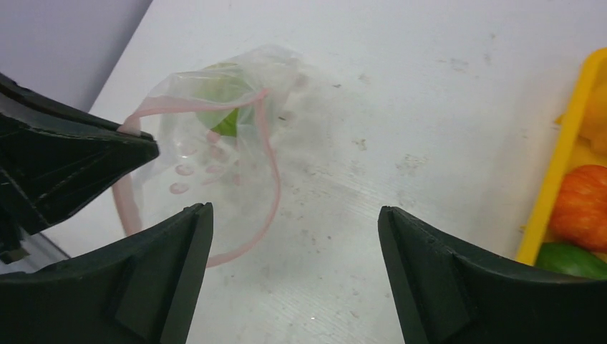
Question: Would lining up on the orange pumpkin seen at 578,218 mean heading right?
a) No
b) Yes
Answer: b

